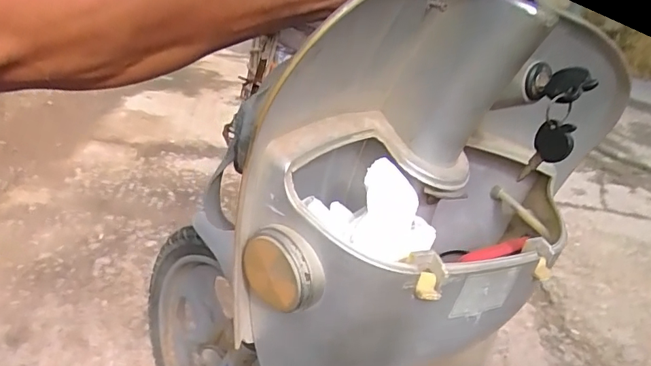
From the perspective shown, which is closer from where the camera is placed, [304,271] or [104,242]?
[304,271]

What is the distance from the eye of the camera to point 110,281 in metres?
1.30

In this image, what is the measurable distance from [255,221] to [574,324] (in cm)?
129.4

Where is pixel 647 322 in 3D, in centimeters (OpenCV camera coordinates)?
(92.5, 40.2, 142.4)

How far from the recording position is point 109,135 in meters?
2.36

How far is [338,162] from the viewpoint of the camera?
42.2 centimetres

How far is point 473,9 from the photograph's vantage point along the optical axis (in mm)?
353

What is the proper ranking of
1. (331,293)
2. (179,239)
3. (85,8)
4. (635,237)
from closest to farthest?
(85,8)
(331,293)
(179,239)
(635,237)

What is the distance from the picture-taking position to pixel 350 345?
1.149 ft

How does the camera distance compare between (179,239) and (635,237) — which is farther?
(635,237)

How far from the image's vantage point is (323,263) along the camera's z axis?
322 millimetres

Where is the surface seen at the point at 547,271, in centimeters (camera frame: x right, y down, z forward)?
(18.0, 7.1, 40.2)

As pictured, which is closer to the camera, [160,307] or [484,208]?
[484,208]

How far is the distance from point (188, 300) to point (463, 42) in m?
0.61

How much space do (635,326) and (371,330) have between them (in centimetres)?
138.7

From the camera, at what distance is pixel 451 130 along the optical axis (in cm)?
39.7

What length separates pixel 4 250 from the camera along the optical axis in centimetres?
139.8

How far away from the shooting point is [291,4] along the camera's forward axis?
349mm

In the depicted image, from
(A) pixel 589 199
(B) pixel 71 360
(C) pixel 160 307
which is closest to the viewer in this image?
(C) pixel 160 307

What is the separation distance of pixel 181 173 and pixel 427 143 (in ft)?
5.65

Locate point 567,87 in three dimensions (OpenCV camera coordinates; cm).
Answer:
(17.6, -6.9, 36.0)

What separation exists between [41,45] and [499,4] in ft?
0.96

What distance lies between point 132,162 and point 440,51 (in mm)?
1972
